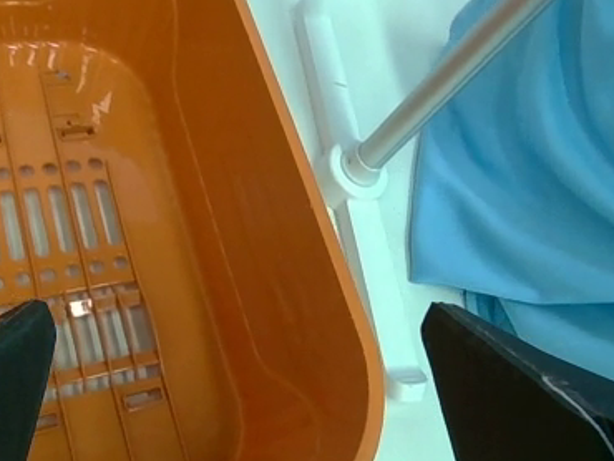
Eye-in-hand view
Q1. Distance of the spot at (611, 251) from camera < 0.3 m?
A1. no

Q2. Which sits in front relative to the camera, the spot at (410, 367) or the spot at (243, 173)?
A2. The spot at (243, 173) is nearer the lens.

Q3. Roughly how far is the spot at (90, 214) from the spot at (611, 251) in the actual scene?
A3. Looks like 0.352 m.

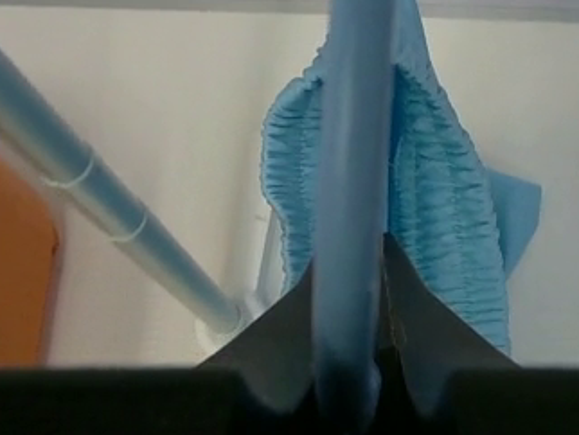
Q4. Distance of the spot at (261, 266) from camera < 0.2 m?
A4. no

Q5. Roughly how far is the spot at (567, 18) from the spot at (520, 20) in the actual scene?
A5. Looks like 0.043 m.

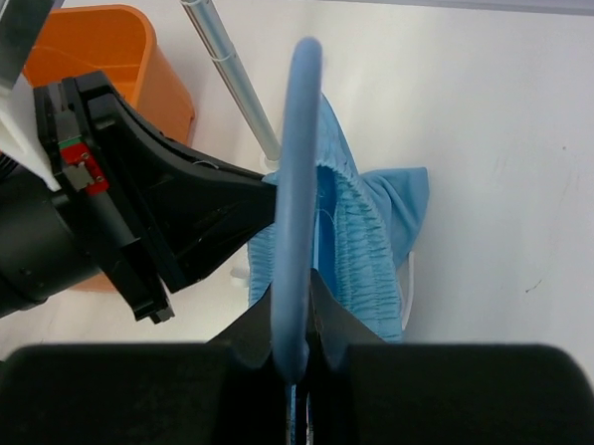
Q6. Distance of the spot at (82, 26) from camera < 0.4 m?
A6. no

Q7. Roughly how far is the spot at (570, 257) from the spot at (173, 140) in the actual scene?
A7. Looks like 0.483 m.

